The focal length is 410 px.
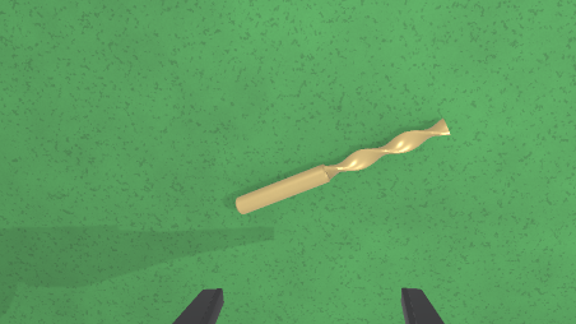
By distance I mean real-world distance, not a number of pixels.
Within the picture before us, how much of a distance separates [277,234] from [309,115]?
0.066m

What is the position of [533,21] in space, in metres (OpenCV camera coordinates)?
(0.103, -0.059, 0.162)

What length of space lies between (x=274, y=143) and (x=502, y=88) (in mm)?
107

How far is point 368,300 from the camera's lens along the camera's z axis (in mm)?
224

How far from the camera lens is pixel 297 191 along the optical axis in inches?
7.79

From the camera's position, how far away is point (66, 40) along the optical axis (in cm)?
19.7

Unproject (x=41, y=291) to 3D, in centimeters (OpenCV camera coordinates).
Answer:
(-13.8, 7.3, 25.3)

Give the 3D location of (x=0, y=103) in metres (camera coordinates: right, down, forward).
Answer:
(-0.136, -0.028, 0.214)

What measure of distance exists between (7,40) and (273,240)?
0.505 ft

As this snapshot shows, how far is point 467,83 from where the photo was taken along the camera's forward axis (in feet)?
0.575

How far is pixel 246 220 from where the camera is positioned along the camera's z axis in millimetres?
217

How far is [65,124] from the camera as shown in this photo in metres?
0.213

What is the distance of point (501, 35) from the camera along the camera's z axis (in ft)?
0.544

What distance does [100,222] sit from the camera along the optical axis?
0.757 ft

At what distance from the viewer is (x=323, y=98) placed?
188 millimetres
